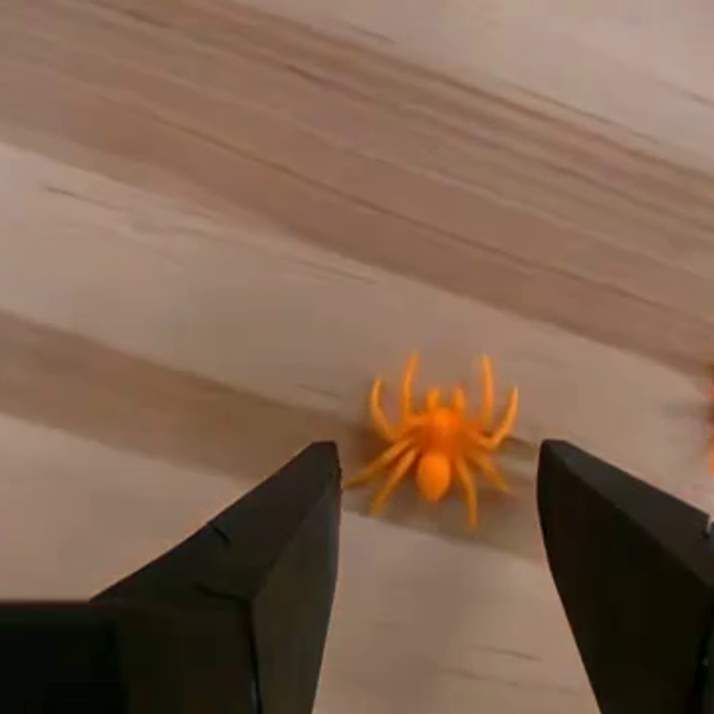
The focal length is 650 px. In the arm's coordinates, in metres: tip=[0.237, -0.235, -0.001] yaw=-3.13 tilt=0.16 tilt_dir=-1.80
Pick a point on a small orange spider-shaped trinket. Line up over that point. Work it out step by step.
Small orange spider-shaped trinket: pixel (439, 437)
Spot straight below the gripper: (447, 459)
Error right in the picture ~ -0.001 m
Error up in the picture ~ 0.004 m
Picture right, in the arm's axes = (cos(yaw), sin(yaw)) = (cos(-3.13), sin(-3.13)) = (-1.000, -0.012)
Picture up, in the arm's axes = (-sin(yaw), cos(yaw)) = (0.012, -1.000)
Move = error right * picture right + error up * picture up = -0.001 * (-1.000, -0.012) + 0.004 * (0.012, -1.000) = (0.001, -0.004) m
New position = tip + move = (0.237, -0.235) + (0.001, -0.004) = (0.238, -0.239) m
Length of the move = sqrt(0.001**2 + (-0.004)**2) = 0.004 m
Already lined up (within 0.02 m)? 0.004 < 0.02, so yes
